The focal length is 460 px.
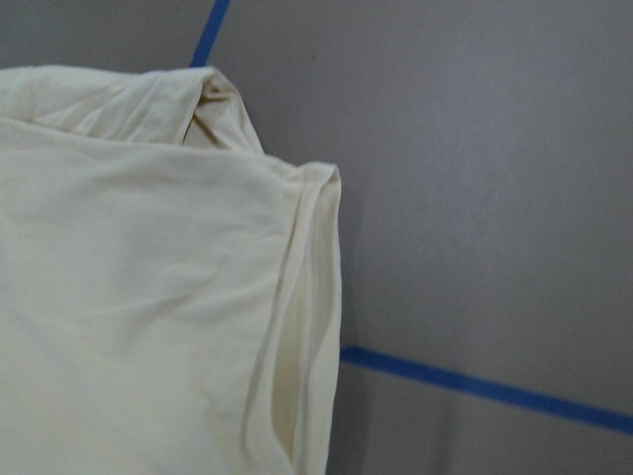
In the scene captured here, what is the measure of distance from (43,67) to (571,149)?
1.135 feet

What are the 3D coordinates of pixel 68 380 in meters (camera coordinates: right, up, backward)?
(-0.131, -0.076, -0.240)

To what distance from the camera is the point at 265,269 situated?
26.1 cm

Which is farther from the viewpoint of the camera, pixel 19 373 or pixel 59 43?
pixel 59 43

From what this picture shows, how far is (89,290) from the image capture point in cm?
25.5

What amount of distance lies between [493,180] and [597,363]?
0.399 ft

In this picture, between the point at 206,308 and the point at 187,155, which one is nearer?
the point at 206,308

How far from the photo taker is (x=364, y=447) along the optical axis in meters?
0.243

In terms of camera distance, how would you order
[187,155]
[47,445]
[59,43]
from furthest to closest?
[59,43], [187,155], [47,445]

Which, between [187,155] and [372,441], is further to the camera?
[187,155]

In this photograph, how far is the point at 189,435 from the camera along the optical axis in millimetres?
235

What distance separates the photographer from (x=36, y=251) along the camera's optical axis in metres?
0.260

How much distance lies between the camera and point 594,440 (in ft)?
0.811

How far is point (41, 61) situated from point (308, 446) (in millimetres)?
295

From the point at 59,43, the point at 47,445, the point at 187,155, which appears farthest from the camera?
the point at 59,43

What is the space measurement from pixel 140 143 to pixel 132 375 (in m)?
0.136

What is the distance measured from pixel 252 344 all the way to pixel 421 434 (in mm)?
103

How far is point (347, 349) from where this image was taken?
25.7 centimetres

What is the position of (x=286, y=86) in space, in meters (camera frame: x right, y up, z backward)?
(-0.021, 0.099, -0.304)

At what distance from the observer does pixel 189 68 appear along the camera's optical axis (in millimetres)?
307

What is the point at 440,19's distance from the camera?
1.060ft

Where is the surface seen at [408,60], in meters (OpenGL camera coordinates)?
(0.062, 0.120, -0.312)

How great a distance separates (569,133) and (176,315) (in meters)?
0.271
